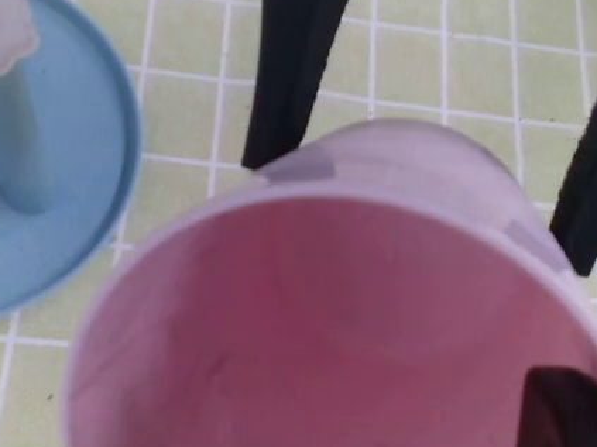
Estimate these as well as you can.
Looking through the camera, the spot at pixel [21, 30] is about 0.279m away.
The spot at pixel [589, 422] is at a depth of 0.098m.
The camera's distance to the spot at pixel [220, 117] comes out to 0.439m.
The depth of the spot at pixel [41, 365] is 0.377m.
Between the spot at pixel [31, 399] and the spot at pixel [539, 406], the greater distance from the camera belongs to the spot at pixel [31, 399].
